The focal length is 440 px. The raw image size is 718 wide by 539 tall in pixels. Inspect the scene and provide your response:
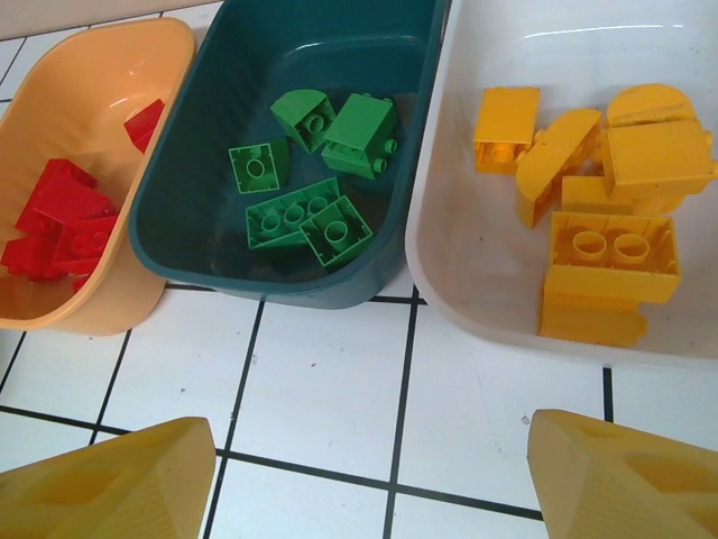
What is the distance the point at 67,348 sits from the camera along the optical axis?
32.0cm

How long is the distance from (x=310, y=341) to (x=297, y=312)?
2.1 centimetres

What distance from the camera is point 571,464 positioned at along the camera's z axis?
75 millimetres

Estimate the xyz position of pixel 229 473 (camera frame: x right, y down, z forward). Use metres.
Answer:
(-0.074, 0.113, 0.251)

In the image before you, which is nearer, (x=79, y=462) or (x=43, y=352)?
(x=79, y=462)

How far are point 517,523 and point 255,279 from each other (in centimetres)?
20.0

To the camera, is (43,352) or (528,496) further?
(43,352)

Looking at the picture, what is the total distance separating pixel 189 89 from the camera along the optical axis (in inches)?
11.39

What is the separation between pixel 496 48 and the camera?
296 millimetres

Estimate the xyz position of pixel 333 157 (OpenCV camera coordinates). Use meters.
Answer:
(-0.016, -0.077, 0.292)

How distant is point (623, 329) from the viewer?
19.2cm

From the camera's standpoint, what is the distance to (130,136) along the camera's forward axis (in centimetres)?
36.4

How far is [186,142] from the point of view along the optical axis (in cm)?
28.9

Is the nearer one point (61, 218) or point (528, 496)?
point (528, 496)

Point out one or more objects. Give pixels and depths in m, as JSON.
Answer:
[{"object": "yellow-orange bricks", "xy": [611, 253], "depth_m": 0.187}, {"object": "red bricks", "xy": [56, 213], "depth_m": 0.312}, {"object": "white tray", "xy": [482, 259], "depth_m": 0.252}, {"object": "dark teal tray", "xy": [337, 56], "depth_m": 0.344}, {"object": "orange tray", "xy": [111, 281], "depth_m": 0.258}]

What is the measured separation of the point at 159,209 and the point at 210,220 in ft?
0.139

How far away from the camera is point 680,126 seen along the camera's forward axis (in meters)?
0.202

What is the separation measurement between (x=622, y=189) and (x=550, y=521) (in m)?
0.169
